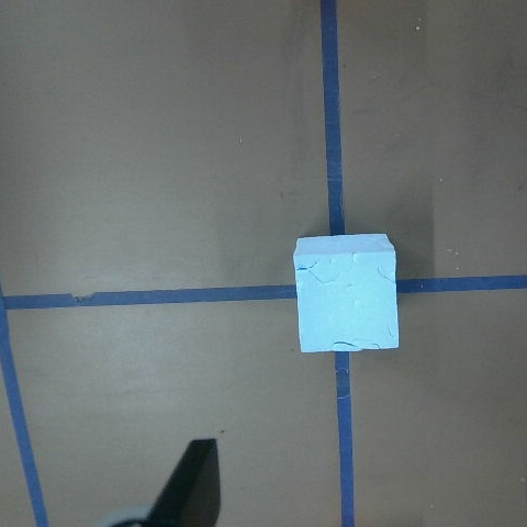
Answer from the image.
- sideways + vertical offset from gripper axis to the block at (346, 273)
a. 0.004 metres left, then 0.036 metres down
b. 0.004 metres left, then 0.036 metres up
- b
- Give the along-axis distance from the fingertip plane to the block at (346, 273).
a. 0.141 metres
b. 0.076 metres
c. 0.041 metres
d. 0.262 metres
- a
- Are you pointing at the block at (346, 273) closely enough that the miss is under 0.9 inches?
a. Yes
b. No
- b
